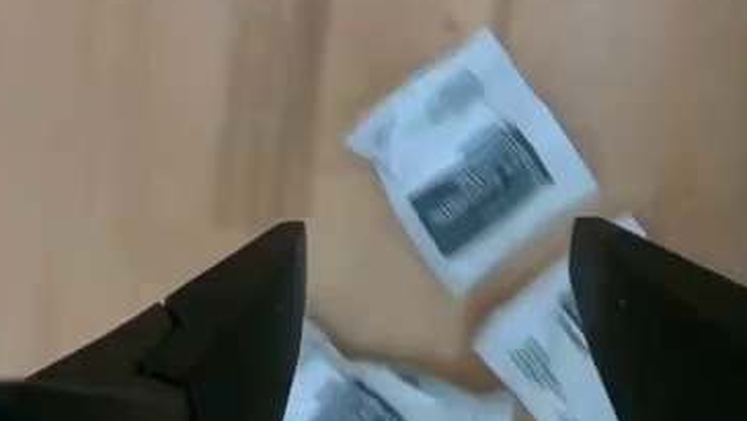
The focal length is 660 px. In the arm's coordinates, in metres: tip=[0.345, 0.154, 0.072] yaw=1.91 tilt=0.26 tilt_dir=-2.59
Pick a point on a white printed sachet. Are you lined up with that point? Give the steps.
White printed sachet: pixel (462, 140)
Going straight down, the gripper lands at: (426, 174)
Gap right in the image ≈ 0.009 m
Gap up in the image ≈ 0.008 m
Image right, in the arm's axes = (cos(yaw), sin(yaw)) = (cos(1.91), sin(1.91)) = (-0.333, 0.943)
Image up, in the arm's axes = (-sin(yaw), cos(yaw)) = (-0.943, -0.333)
Move = gap right × image right + gap up × image up = 0.009 × (-0.333, 0.943) + 0.008 × (-0.943, -0.333) = (-0.011, 0.006) m
Target = tip + move = (0.345, 0.154) + (-0.011, 0.006) = (0.334, 0.160) m
Length of the move = √((-0.011)² + 0.006²) = 0.013 m
Lined up (within 0.02 m)? 0.013 < 0.02, so yes
